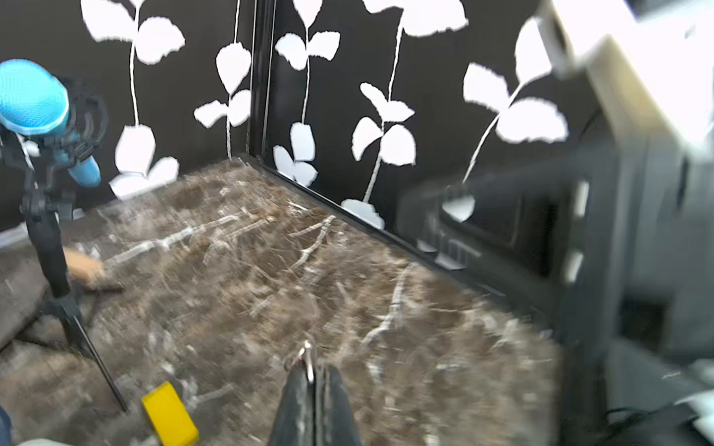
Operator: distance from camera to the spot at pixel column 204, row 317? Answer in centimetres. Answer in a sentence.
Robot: Measured from the camera, the spot at pixel column 204, row 317 is 42 cm away.
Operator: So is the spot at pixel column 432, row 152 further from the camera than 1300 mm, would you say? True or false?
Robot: False
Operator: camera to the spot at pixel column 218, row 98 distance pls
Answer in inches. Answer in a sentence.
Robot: From the lens, the spot at pixel column 218, row 98 is about 27 in away.
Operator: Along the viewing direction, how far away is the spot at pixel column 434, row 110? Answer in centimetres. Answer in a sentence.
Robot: From where the picture was taken, the spot at pixel column 434, row 110 is about 60 cm away.
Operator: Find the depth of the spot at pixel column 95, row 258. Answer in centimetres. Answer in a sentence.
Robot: In this image, the depth of the spot at pixel column 95, row 258 is roughly 45 cm.
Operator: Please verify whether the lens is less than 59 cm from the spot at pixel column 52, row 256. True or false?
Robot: True
